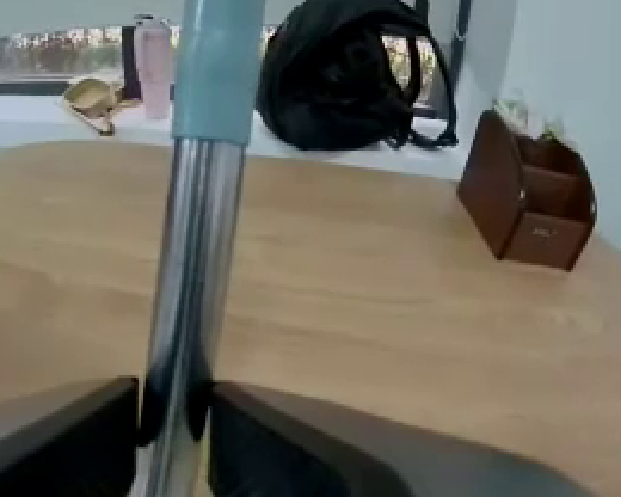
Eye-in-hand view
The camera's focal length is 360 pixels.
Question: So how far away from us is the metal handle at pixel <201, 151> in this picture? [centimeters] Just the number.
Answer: 8.6

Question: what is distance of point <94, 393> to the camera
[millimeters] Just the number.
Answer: 82

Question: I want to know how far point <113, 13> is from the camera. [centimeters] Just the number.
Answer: 77.9

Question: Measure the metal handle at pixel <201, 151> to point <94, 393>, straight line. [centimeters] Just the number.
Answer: 7.1

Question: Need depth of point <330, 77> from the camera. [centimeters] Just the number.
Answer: 67.4

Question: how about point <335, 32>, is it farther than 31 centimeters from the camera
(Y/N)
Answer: Y

